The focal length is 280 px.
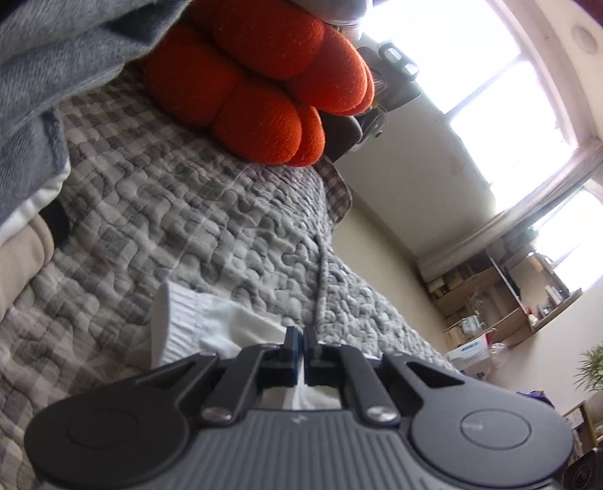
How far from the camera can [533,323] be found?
5.132ft

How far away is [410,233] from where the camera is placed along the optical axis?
2.397 metres

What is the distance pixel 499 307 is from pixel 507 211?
2.806 ft

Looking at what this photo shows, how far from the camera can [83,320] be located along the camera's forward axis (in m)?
0.116

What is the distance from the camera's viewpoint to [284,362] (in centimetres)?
9.5

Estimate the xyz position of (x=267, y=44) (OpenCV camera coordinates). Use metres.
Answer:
(-0.037, -0.256, 0.250)

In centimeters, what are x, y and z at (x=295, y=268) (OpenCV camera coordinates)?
(-0.3, 0.3, 27.8)

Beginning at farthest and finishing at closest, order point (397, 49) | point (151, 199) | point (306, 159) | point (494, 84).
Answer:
point (494, 84)
point (397, 49)
point (306, 159)
point (151, 199)

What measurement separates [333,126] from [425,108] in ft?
5.734

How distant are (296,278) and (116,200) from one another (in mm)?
176

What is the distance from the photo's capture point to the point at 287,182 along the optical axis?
41.6 centimetres

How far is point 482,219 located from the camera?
222.9cm

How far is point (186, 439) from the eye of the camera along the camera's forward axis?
4.9cm

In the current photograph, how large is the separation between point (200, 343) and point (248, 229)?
148 millimetres

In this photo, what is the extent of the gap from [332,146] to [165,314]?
1.949 feet

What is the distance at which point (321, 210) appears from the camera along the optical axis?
19.14 inches

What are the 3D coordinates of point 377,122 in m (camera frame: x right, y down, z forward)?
(0.430, -0.779, 1.356)

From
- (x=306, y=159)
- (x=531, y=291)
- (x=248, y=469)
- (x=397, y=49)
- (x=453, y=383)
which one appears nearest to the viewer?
(x=248, y=469)

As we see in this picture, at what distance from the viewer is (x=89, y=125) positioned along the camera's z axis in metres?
0.171

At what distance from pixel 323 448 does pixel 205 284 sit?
16.0 cm

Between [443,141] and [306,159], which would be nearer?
[306,159]

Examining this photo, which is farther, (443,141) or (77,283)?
(443,141)
